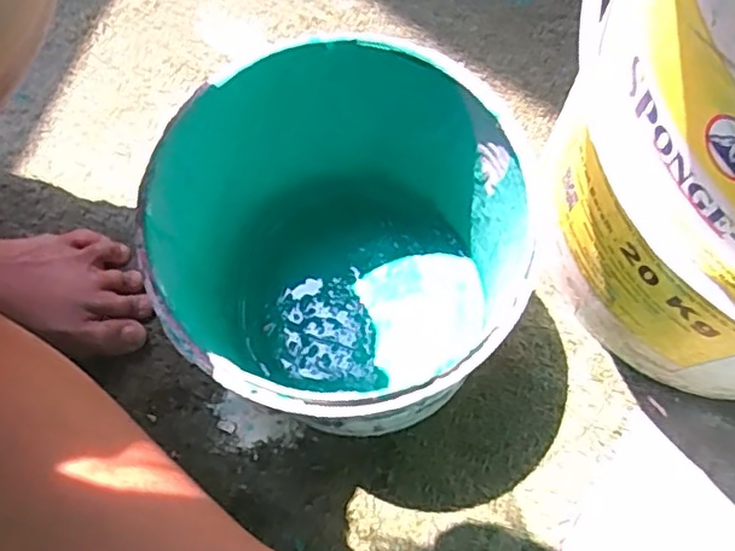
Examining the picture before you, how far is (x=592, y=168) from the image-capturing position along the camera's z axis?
350 mm

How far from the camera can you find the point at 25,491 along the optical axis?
22.6 centimetres

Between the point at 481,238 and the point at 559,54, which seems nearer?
the point at 481,238

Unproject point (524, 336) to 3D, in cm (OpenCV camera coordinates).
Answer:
(11.0, 4.3, 47.0)

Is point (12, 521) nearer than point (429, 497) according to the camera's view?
Yes

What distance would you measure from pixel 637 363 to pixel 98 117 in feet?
1.465

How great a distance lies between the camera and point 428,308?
48.4cm

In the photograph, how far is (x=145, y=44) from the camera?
1.832 ft

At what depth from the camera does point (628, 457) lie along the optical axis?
45.2cm

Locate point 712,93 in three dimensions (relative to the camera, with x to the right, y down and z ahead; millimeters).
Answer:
(119, -63, 230)

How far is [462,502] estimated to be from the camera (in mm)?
443

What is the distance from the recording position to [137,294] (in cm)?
48.5

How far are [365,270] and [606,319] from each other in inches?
6.59

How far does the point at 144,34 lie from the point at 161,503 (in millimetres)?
439

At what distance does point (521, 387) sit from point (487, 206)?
5.51 inches

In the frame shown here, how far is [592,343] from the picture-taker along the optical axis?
467 mm

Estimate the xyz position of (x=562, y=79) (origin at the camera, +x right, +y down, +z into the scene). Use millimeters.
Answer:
(151, -152, 518)

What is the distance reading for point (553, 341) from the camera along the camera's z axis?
471 mm

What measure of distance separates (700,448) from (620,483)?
6.3cm

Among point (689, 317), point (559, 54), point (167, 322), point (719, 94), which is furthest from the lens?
point (559, 54)

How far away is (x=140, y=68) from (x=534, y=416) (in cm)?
40.7

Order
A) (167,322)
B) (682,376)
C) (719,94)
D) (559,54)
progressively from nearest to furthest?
(719,94) → (167,322) → (682,376) → (559,54)

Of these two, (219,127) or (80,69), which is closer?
(219,127)
